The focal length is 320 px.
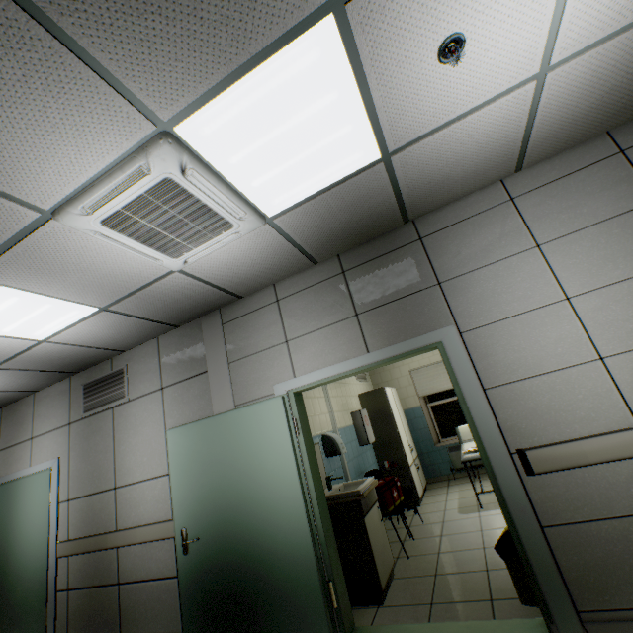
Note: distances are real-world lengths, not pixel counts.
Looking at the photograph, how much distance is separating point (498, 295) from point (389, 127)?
1619mm

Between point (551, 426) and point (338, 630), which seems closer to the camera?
point (551, 426)

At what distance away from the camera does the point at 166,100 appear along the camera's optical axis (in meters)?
1.54

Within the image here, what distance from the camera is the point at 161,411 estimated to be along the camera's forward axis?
391cm

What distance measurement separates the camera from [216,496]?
10.3 ft

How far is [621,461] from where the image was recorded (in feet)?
7.02

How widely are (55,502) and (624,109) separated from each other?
7.41 meters

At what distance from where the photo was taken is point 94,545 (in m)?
3.83

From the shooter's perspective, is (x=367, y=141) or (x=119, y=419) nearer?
(x=367, y=141)

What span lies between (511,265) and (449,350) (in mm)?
885

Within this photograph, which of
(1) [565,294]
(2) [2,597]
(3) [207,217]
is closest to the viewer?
(3) [207,217]

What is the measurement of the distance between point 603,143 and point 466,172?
1.13m

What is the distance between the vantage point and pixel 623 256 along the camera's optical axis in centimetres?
237

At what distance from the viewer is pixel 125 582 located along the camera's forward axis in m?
3.59

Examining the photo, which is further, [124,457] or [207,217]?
[124,457]

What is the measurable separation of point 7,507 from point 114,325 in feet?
12.4

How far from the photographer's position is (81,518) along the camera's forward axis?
4.08m

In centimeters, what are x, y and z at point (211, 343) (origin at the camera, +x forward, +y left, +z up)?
(379, 126, -33)

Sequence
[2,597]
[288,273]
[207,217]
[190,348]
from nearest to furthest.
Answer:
[207,217], [288,273], [190,348], [2,597]

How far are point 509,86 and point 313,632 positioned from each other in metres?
4.22

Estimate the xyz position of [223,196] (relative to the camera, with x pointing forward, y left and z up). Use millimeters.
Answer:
(2141, 632, 813)

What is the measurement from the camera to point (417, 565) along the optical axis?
3.54 m

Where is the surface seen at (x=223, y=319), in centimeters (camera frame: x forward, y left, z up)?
(382, 113, -4)
